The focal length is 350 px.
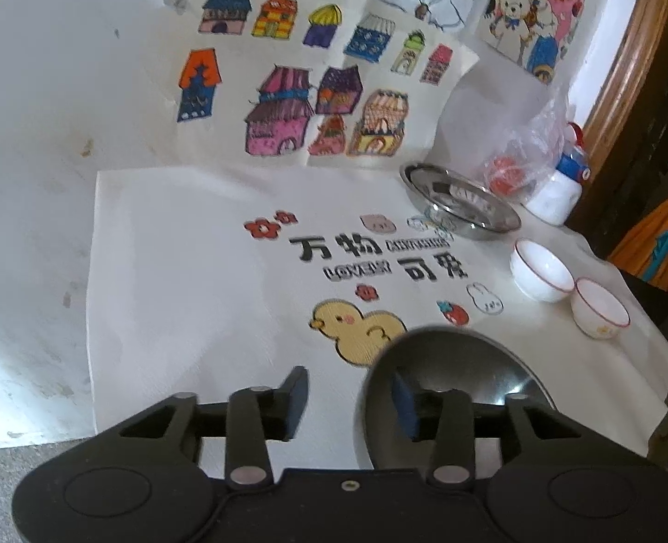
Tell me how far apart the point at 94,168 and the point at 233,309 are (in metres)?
0.246

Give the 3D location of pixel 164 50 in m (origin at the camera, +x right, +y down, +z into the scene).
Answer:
(-0.164, -0.215, 0.254)

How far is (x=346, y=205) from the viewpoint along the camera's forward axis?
0.372 meters

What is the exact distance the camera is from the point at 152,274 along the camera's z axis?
0.226m

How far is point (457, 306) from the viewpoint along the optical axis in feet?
0.967

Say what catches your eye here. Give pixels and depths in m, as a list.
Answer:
- blue cap [571, 166]: 0.487 m
- large steel bowl [466, 367]: 0.179 m
- printed white cloth [184, 274]: 0.235 m
- steel plate [460, 201]: 0.457 m

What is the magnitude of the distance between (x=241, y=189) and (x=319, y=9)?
214 millimetres

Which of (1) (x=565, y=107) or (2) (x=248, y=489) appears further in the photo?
(1) (x=565, y=107)

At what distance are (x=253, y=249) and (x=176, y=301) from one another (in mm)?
82

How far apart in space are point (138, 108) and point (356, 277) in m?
0.276

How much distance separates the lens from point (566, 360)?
0.280 meters

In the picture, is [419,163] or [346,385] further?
[419,163]

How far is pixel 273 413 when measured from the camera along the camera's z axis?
9.0 cm

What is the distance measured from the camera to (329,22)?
0.305 metres

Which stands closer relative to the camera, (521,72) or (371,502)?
(371,502)

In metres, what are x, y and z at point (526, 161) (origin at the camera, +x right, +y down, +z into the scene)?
(0.325, -0.193, 0.507)

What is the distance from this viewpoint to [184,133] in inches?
12.86

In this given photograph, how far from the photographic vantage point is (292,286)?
0.257 metres
